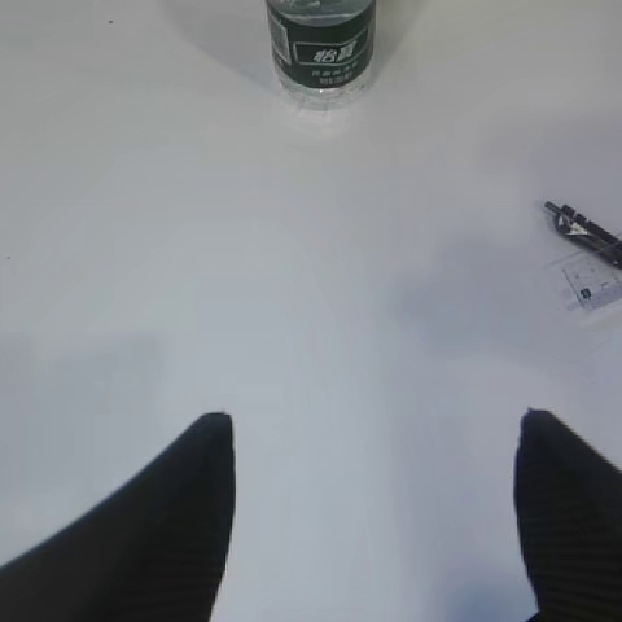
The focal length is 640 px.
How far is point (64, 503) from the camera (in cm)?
32.8
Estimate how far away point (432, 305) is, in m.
0.366
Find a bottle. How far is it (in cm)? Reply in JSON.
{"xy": [320, 38], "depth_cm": 32.6}
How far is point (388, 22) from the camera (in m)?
0.416
